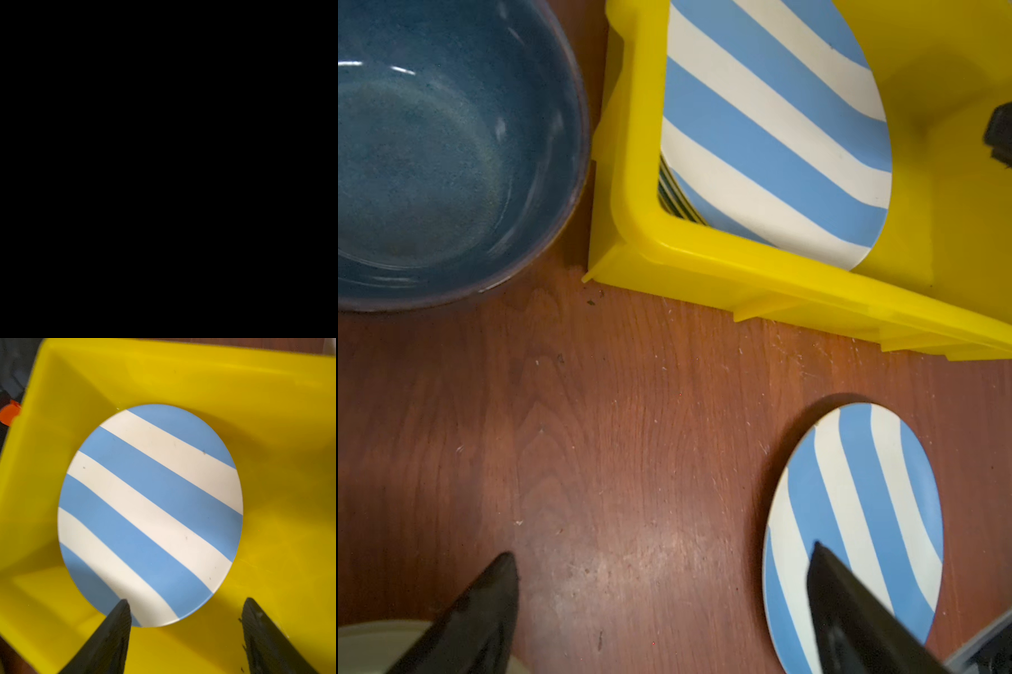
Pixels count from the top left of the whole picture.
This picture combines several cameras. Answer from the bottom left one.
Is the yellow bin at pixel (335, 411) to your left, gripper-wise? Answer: nope
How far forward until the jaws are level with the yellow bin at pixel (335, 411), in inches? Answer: 2.4 inches
